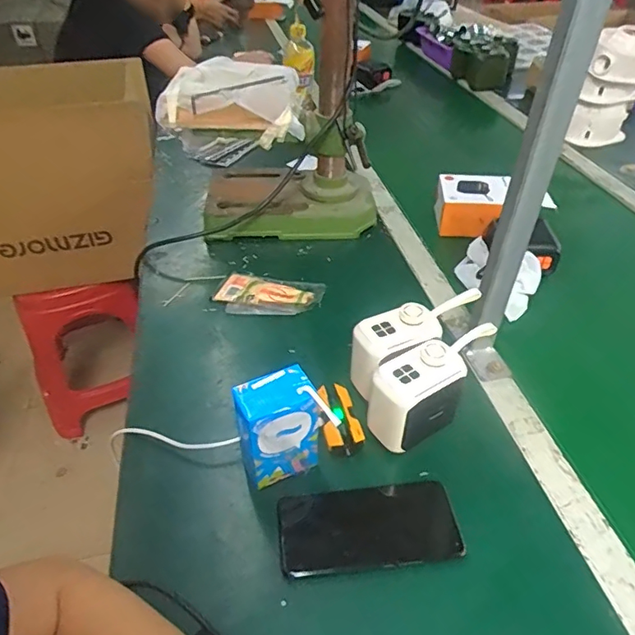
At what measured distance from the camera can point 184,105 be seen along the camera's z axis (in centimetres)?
73.7

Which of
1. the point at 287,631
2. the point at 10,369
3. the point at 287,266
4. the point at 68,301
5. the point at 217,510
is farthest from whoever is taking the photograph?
the point at 10,369

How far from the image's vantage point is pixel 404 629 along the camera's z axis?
40.7cm

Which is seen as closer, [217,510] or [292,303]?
[217,510]

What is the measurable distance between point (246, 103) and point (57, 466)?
48.55 inches

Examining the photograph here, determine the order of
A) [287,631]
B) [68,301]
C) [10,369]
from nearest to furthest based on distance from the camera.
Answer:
[287,631] < [68,301] < [10,369]

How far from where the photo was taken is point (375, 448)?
0.52 m

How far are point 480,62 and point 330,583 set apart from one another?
138.4cm

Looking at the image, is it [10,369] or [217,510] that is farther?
[10,369]

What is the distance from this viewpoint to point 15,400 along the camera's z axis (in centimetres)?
171.0

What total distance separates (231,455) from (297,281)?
0.32 meters

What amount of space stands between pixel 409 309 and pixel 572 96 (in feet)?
0.78

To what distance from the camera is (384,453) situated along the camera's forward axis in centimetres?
51.3

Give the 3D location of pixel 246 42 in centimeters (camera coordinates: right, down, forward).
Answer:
(-31.6, -121.9, 226.7)

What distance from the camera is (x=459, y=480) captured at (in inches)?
19.42

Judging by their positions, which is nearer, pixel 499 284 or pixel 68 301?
pixel 499 284

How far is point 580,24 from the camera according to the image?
0.39m

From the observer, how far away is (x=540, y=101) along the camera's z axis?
43.4 cm

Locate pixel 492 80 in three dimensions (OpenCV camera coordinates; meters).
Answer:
(0.489, -0.660, 1.430)

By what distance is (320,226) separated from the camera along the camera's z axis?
852 millimetres

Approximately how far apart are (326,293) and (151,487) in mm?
339

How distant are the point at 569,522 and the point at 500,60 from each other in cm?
129.9

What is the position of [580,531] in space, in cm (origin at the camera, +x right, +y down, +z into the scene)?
(23.6, 19.2, 45.6)
